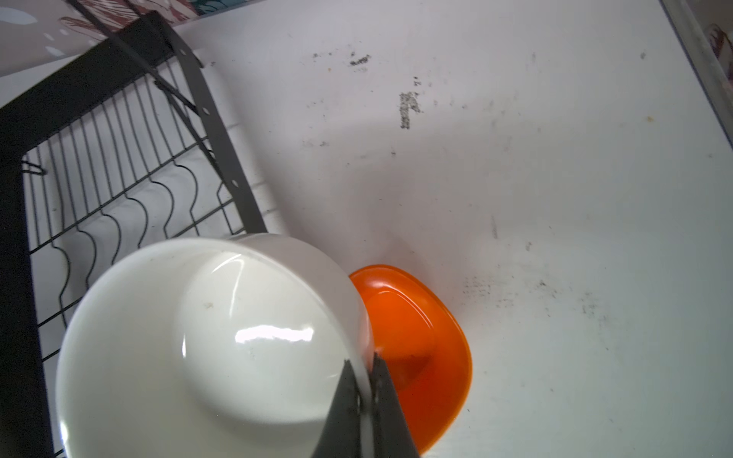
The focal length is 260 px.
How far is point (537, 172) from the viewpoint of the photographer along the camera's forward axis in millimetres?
262

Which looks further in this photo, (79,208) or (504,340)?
(79,208)

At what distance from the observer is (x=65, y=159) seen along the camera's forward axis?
341mm

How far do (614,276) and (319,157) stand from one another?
0.312 metres

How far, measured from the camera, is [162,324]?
0.115m

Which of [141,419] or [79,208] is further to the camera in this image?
[79,208]

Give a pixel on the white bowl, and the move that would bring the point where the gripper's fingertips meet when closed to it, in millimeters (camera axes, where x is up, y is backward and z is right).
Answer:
[206,337], offset (0, -30, -75)

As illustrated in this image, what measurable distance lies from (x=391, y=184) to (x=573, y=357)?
0.221 m

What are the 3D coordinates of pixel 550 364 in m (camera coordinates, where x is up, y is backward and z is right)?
(-0.113, -0.223, 0.161)

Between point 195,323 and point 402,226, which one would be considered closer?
point 195,323

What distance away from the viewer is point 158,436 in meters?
0.109

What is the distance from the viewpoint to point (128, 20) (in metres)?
0.426

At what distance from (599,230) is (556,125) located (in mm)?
109

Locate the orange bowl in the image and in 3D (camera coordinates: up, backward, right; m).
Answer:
[420,337], at (-0.099, -0.243, 0.053)

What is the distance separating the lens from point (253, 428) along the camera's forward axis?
12.5 centimetres

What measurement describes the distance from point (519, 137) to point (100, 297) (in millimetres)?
333

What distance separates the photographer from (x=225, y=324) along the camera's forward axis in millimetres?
125

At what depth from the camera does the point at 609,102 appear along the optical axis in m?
0.266

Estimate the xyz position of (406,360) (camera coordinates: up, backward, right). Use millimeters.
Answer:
(-119, -241, 39)
